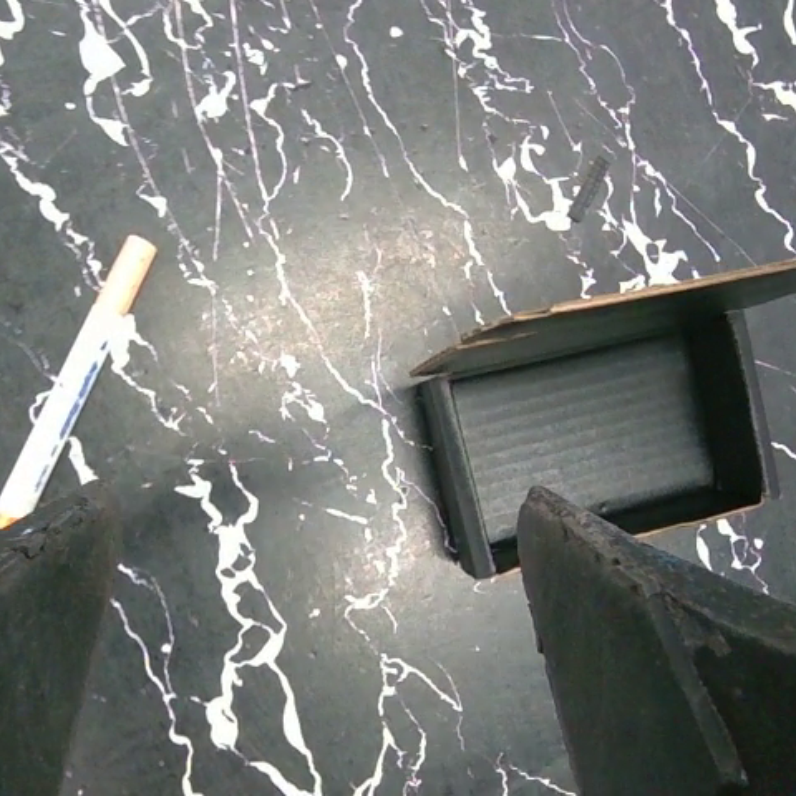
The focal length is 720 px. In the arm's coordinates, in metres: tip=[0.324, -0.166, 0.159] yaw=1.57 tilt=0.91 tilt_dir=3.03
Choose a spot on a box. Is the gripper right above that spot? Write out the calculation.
Box: pixel (592, 398)
Spot straight below the gripper: (273, 457)
Offset right in the picture ≈ 0.136 m
Offset up in the picture ≈ 0.024 m
Picture right, in the arm's axes = (cos(yaw), sin(yaw)) = (cos(1.57), sin(1.57)) = (0.001, 1.000)
Picture up, in the arm's axes = (-sin(yaw), cos(yaw)) = (-1.000, 0.001)
Move = offset right · picture right + offset up · picture up = 0.136 · (0.001, 1.000) + 0.024 · (-1.000, 0.001) = (-0.024, 0.136) m
New position = tip + move = (0.324, -0.166) + (-0.024, 0.136) = (0.300, -0.030) m
Distance to move = √((-0.024)² + 0.136²) = 0.138 m
Lined up (within 0.02 m)? 0.138 ≥ 0.02, so no
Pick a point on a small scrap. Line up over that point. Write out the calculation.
Small scrap: pixel (597, 166)
Spot straight below the gripper: (273, 457)
Offset right in the picture ≈ 0.139 m
Offset up in the picture ≈ 0.124 m
Picture right, in the arm's axes = (cos(yaw), sin(yaw)) = (cos(1.57), sin(1.57)) = (0.001, 1.000)
Picture up, in the arm's axes = (-sin(yaw), cos(yaw)) = (-1.000, 0.001)
Move = offset right · picture right + offset up · picture up = 0.139 · (0.001, 1.000) + 0.124 · (-1.000, 0.001) = (-0.124, 0.139) m
New position = tip + move = (0.324, -0.166) + (-0.124, 0.139) = (0.200, -0.027) m
Distance to move = √((-0.124)² + 0.139²) = 0.186 m
Lined up before moving (within 0.02 m)? 0.186 ≥ 0.02, so no
